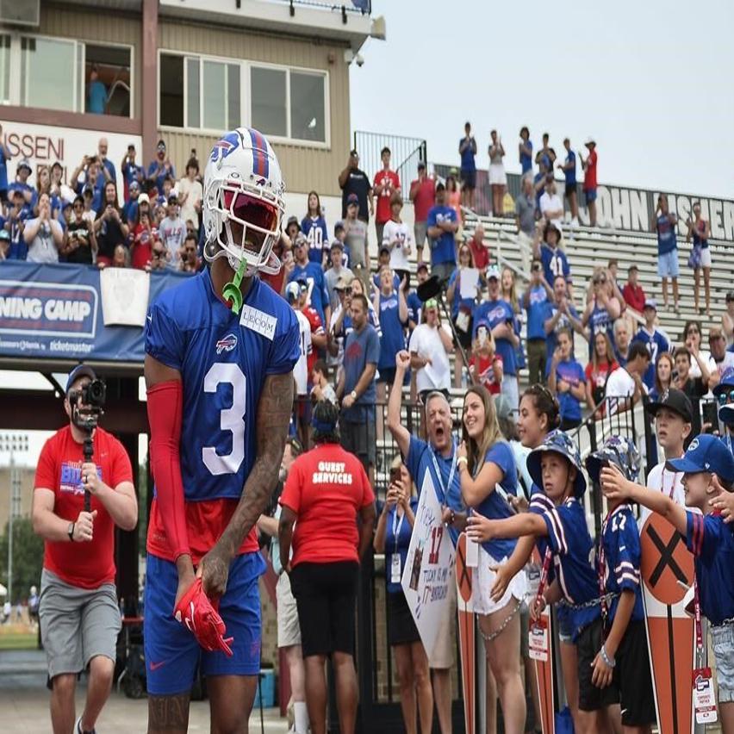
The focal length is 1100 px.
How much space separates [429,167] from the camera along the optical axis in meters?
28.3

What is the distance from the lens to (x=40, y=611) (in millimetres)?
6348

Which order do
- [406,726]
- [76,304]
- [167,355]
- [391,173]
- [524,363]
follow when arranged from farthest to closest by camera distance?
[391,173]
[524,363]
[76,304]
[406,726]
[167,355]

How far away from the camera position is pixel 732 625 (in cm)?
555

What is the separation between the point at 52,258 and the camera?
14031 millimetres

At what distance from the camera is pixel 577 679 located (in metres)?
6.29

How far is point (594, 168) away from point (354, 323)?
1452cm

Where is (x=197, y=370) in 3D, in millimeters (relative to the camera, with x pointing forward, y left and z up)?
(3770, 579, -13)

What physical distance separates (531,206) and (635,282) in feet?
15.0

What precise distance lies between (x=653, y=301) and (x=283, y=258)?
34.1 ft

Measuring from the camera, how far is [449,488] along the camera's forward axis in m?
7.76

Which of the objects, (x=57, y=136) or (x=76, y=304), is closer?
(x=76, y=304)

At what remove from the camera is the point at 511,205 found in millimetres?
26391

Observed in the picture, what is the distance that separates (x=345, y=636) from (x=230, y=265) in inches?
178

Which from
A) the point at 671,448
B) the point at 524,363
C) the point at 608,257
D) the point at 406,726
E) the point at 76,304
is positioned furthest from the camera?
the point at 608,257

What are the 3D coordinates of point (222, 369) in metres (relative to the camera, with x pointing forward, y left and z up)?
(3.79, 0.50, -0.01)

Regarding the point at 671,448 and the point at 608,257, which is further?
the point at 608,257

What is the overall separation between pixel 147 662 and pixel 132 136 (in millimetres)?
20481

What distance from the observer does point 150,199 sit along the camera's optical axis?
54.2ft

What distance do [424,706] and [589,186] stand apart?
1842cm

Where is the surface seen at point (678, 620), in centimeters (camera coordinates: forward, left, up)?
(593, -168, -136)

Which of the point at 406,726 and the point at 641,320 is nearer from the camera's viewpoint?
the point at 406,726

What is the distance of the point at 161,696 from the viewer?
3707 millimetres
